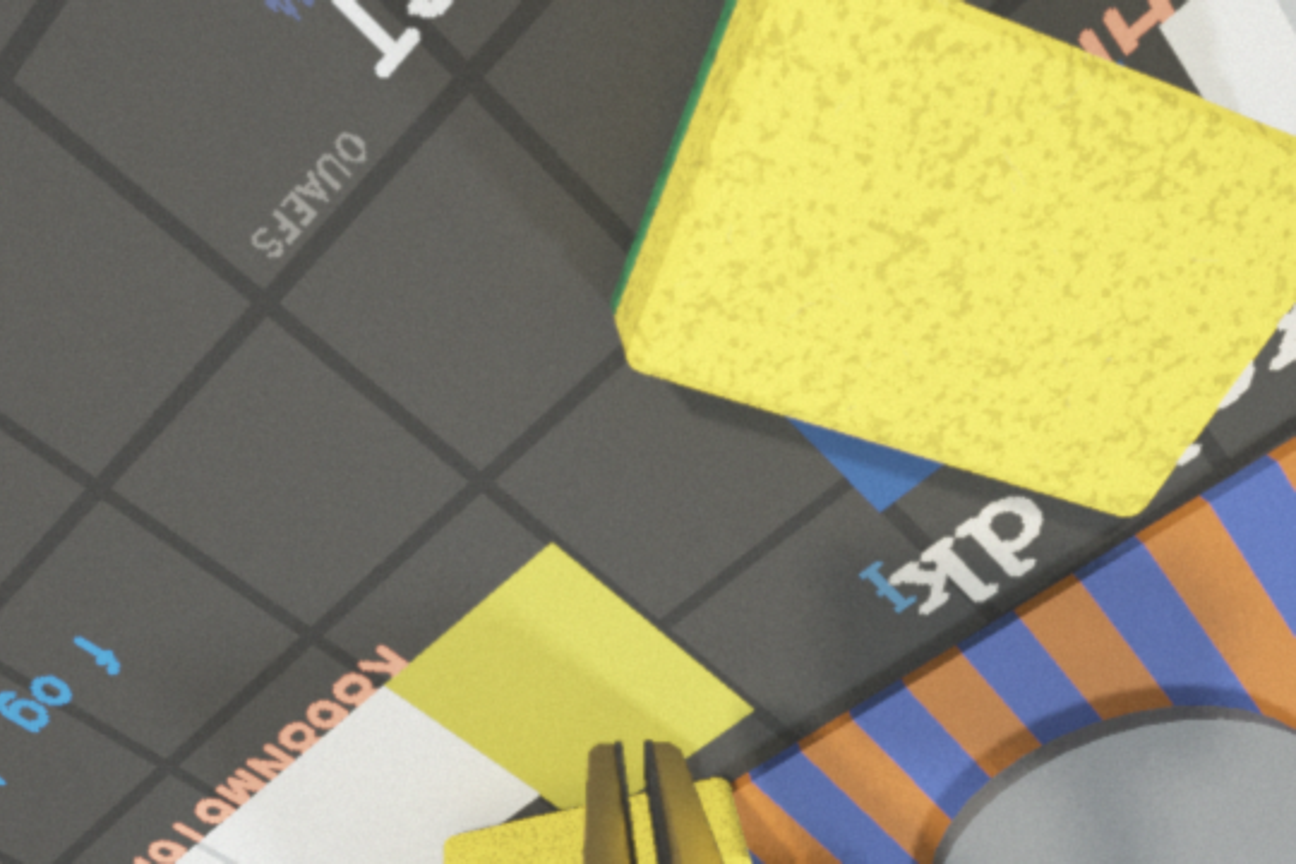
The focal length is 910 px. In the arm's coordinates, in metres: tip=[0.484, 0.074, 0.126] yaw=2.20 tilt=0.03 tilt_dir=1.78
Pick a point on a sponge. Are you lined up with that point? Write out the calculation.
Sponge: at (961, 243)
Spot straight below the gripper: (591, 508)
Offset right in the picture ≈ 0.047 m
Offset up in the picture ≈ 0.054 m
Picture right, in the arm's axes = (cos(yaw), sin(yaw)) = (cos(2.20), sin(2.20)) = (-0.589, 0.808)
Picture up, in the arm's axes = (-sin(yaw), cos(yaw)) = (-0.808, -0.589)
Move = offset right × picture right + offset up × picture up = 0.047 × (-0.589, 0.808) + 0.054 × (-0.808, -0.589) = (-0.071, 0.006) m
Target = tip + move = (0.484, 0.074) + (-0.071, 0.006) = (0.413, 0.080) m
Length of the move = √((-0.071)² + 0.006²) = 0.071 m
Lined up (within 0.02 m)? 0.071 ≥ 0.02, so no
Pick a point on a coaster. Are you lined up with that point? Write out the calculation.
Coaster: at (1141, 795)
Spot straight below the gripper: (591, 508)
Offset right in the picture ≈ 0.117 m
Offset up in the picture ≈ -0.074 m
Picture right, in the arm's axes = (cos(yaw), sin(yaw)) = (cos(2.20), sin(2.20)) = (-0.589, 0.808)
Picture up, in the arm's axes = (-sin(yaw), cos(yaw)) = (-0.808, -0.589)
Move = offset right × picture right + offset up × picture up = 0.117 × (-0.589, 0.808) + (-0.074) × (-0.808, -0.589) = (-0.009, 0.138) m
Target = tip + move = (0.484, 0.074) + (-0.009, 0.138) = (0.475, 0.212) m
Length of the move = √((-0.009)² + 0.138²) = 0.138 m
Lined up (within 0.02 m)? 0.138 ≥ 0.02, so no
